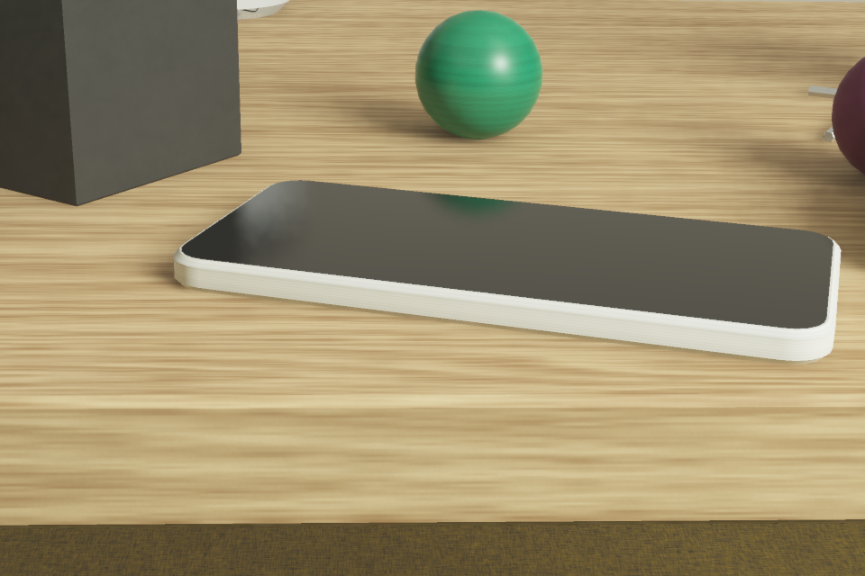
<question>Find the distance between the spot at (x=688, y=242) and the camera. Use millimetres.</question>
<answer>Around 352 mm</answer>
<question>Find the distance between the spot at (x=483, y=135) and the camera. Use millimetres.</question>
<answer>Around 469 mm</answer>
<question>Find the distance between the ball at (x=478, y=74) and the camera. Use millimetres.</question>
<answer>Around 453 mm</answer>
<question>Find the distance between the phone at (x=528, y=268) and the camera. Use millimetres.</question>
<answer>Around 331 mm</answer>
<question>Find the distance between the spot at (x=391, y=216) and the camera. Use millimetres.</question>
<answer>Around 368 mm</answer>
